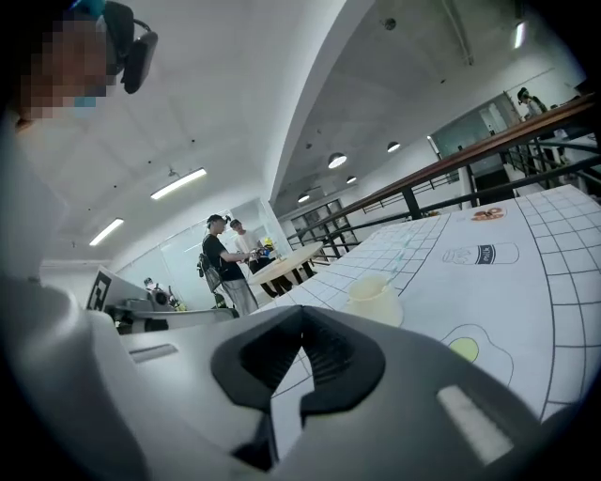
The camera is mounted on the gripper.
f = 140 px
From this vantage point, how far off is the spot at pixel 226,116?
Along the camera's viewing axis, the spot at pixel 226,116 is 2.09 meters out.
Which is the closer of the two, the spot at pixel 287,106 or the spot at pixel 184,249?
Comparing how far the spot at pixel 287,106 and the spot at pixel 184,249 are from the camera, the nearer is the spot at pixel 287,106.
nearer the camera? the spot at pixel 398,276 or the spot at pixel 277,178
Comparing the spot at pixel 398,276 and the spot at pixel 277,178, the smaller distance from the camera belongs to the spot at pixel 398,276.
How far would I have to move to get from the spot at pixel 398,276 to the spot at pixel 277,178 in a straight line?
The straight-line distance between the spot at pixel 398,276 and the spot at pixel 277,178 is 2.79 meters.
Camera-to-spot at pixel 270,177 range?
The image puts the spot at pixel 270,177 at a depth of 2.88 meters.
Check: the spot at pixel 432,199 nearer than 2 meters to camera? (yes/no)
no
